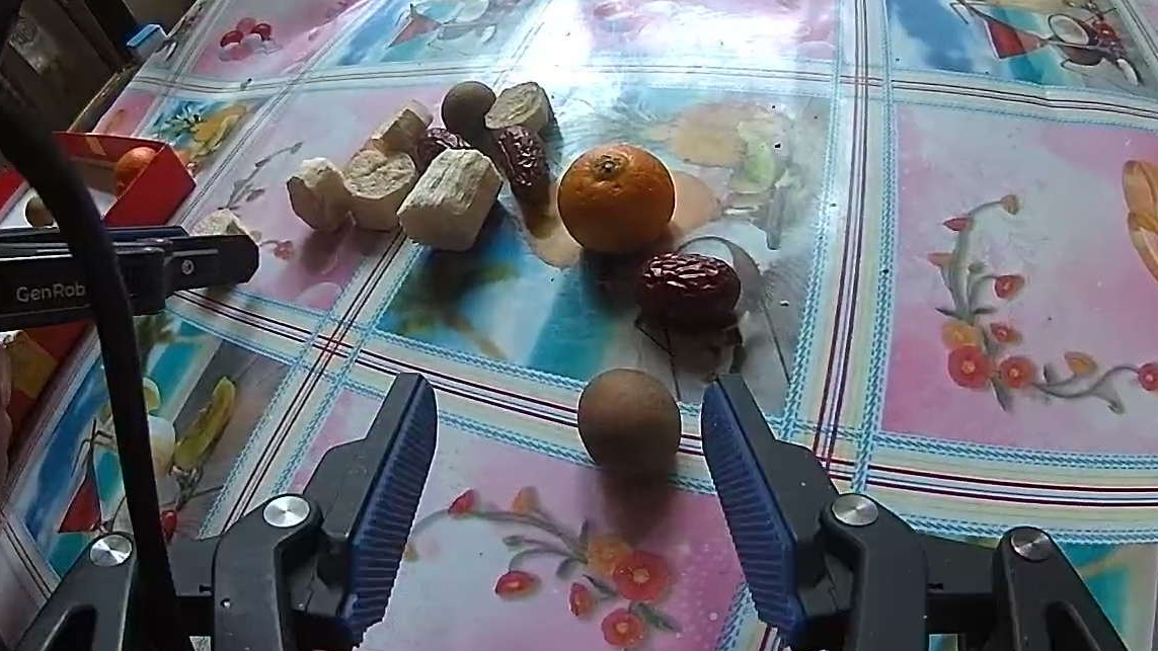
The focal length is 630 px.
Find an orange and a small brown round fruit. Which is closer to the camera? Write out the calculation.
Orange: at (613, 201), depth ~ 17.2 cm
Small brown round fruit: at (630, 425), depth ~ 13.2 cm
Compare the depths: 13.2 < 17.2
Answer: small brown round fruit
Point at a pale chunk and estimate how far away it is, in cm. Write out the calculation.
Location: (444, 211)
Endpoints: (426, 244), (477, 152)
Apparent size = sqrt((477 - 426)**2 + (244 - 152)**2) = 105 px
True size ~ 3.4 cm
Distance from the camera = focal length * true size / apparent size = 630 * 3.4 / 105 = 20.4 cm
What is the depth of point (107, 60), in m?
1.539
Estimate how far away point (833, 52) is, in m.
0.223
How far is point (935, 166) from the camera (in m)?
0.174
